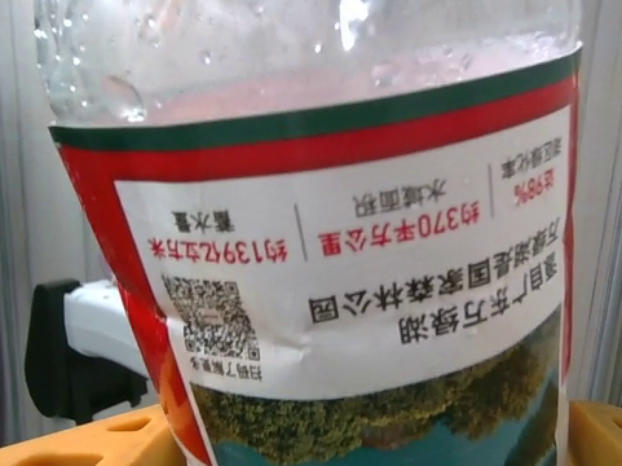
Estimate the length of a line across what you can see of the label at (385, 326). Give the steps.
Real span ≈ 5.7 cm
Opposite edges: (145, 361), (569, 301)
Span in pixels = √((569 - 145)² + (361 - 301)²) = 428 px
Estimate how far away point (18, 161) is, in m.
0.679
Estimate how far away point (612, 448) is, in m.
0.074
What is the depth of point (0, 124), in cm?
66.6
